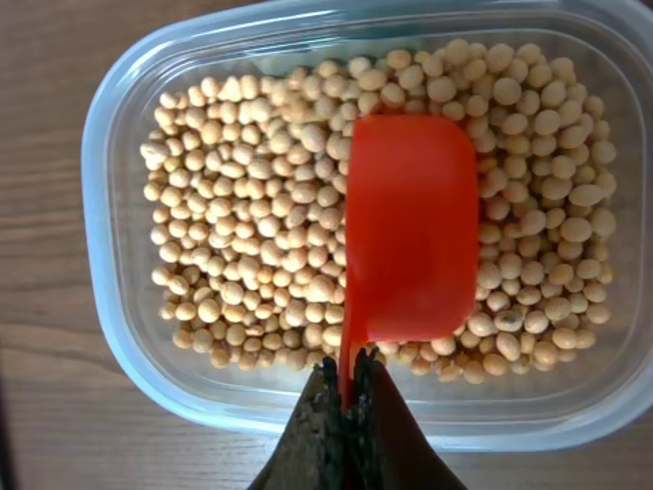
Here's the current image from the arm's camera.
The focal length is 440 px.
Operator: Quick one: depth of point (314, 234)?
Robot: 13.4 cm
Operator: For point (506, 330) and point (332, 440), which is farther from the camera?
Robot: point (506, 330)
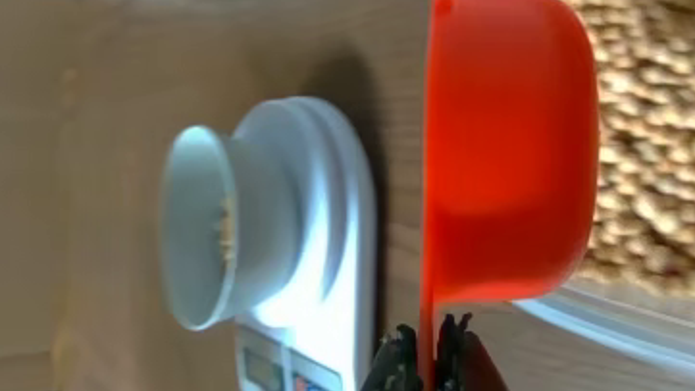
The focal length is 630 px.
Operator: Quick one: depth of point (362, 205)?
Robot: 35.4 cm
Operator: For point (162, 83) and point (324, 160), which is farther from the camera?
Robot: point (162, 83)
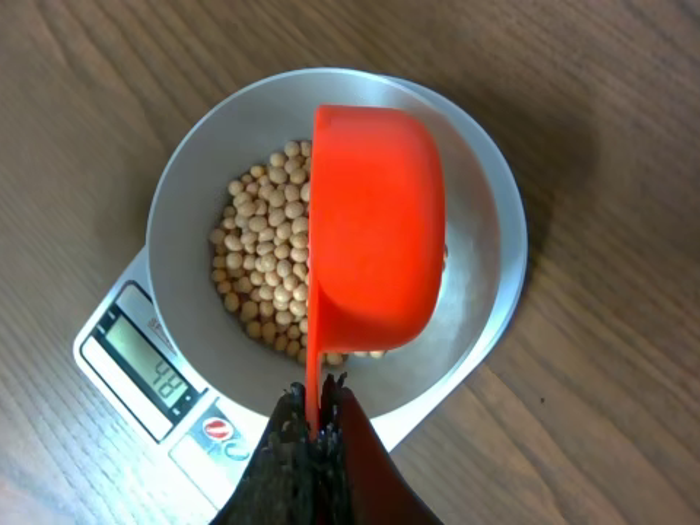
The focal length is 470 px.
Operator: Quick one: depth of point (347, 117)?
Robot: 10.0 cm
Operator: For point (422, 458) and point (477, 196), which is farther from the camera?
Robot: point (422, 458)
